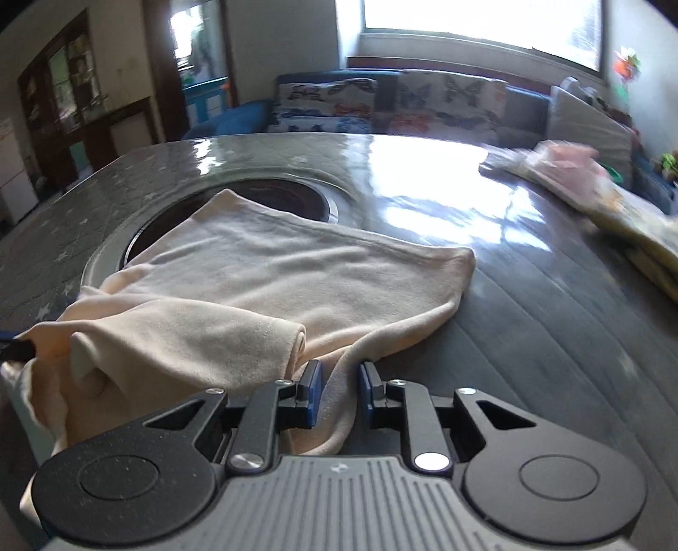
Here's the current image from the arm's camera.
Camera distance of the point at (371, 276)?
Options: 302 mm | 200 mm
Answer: 200 mm
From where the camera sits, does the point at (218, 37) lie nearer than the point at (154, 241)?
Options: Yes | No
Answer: No
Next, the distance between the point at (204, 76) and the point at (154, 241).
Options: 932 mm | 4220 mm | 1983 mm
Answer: 4220 mm
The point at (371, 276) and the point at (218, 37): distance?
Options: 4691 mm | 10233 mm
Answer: 4691 mm
